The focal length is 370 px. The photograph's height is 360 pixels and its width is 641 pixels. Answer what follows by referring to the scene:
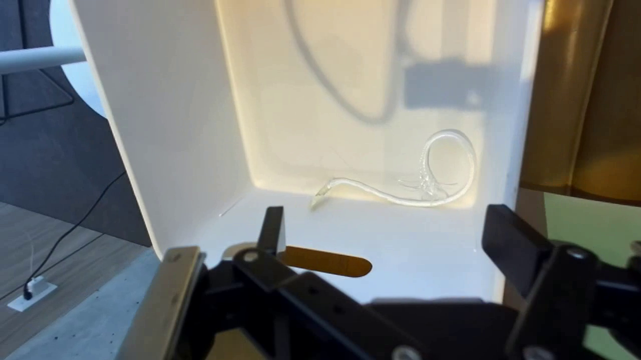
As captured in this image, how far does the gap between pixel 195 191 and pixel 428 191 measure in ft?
0.797

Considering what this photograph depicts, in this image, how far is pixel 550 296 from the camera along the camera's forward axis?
3.47 inches

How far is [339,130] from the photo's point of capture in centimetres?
39.2

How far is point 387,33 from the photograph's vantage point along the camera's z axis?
334 millimetres

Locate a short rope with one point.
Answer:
(430, 203)

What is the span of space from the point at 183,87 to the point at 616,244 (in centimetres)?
40.0

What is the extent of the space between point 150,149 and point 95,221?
1.765 meters

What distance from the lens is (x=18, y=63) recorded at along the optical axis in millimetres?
1086

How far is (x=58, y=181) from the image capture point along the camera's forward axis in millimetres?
1792

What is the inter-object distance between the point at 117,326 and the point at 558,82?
67.6 centimetres

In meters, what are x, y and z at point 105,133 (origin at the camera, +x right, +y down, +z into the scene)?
(-0.902, -0.199, 1.553)

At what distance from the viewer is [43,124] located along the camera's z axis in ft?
5.488

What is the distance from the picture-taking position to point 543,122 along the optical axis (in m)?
0.321

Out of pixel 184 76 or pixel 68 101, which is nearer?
pixel 184 76

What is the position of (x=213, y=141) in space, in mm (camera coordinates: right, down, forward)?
(-116, -43, 401)

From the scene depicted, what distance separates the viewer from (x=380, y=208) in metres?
0.404

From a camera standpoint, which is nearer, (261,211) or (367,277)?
(367,277)

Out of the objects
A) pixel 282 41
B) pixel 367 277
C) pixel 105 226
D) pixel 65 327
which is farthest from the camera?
pixel 105 226
